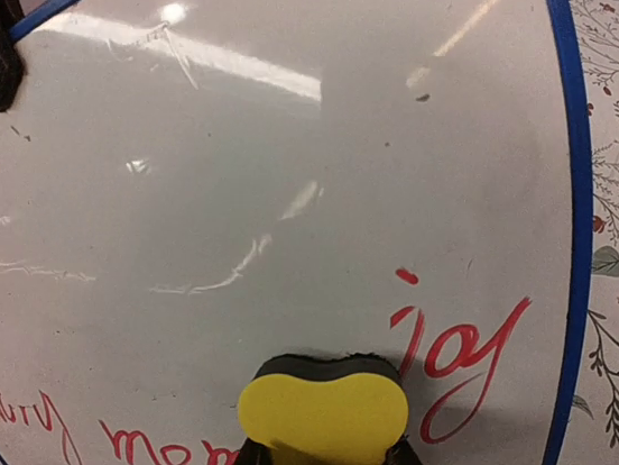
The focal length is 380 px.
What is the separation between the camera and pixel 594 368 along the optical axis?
146 millimetres

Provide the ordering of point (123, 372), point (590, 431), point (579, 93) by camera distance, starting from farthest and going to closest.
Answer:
1. point (590, 431)
2. point (123, 372)
3. point (579, 93)

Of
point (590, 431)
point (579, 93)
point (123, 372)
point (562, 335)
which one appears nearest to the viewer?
point (579, 93)

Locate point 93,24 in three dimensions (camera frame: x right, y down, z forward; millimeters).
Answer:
(-54, -52, 75)

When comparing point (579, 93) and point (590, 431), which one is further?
point (590, 431)

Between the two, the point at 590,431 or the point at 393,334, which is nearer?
the point at 393,334

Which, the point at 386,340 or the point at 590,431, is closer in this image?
the point at 386,340

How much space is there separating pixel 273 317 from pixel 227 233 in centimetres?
2.4

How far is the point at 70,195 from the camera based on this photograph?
90 mm

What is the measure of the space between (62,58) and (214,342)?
8.6 centimetres

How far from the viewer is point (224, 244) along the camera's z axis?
89 millimetres

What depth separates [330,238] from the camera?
8.5 centimetres

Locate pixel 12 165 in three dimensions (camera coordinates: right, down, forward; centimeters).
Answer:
(-8.9, -2.0, 8.9)

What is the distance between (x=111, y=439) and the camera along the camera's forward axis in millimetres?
122

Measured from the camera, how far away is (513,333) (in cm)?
8.8

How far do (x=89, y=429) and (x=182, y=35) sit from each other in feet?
0.48

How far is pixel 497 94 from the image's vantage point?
70 mm

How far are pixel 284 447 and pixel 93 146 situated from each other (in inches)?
3.39

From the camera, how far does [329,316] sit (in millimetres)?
91

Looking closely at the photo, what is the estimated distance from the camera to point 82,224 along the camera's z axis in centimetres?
9.3

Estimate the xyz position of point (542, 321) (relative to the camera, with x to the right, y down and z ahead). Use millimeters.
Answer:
(61, 23, 86)

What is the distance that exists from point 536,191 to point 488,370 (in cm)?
4.9

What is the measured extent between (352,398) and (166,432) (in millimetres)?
78
